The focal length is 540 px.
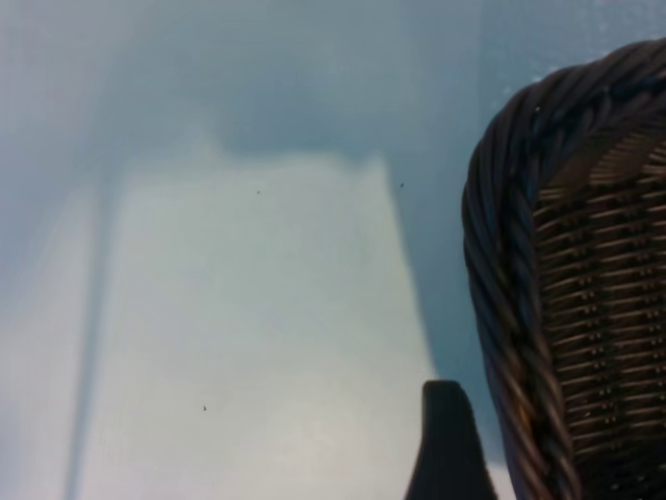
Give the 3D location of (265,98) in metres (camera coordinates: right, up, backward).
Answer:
(-0.029, 0.054, -0.211)

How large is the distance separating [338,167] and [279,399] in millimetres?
98

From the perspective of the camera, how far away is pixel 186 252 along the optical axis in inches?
8.46

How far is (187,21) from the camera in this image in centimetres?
20.7

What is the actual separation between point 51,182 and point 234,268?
7.8cm

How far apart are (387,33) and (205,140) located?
3.26 inches

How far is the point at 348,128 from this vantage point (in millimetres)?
214

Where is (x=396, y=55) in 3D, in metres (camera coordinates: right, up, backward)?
(0.023, 0.071, -0.213)

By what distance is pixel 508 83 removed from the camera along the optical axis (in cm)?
21.6

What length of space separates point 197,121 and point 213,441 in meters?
0.130

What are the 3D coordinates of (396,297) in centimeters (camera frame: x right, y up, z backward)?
(2.4, -2.5, -22.2)

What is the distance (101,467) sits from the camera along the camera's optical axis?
222mm

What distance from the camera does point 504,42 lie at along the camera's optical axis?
21.5 centimetres

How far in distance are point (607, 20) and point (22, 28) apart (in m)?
0.227

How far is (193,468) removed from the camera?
0.223 meters

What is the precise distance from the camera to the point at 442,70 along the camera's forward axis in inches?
8.44

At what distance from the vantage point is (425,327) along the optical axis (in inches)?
8.84

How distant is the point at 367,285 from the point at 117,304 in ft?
0.329
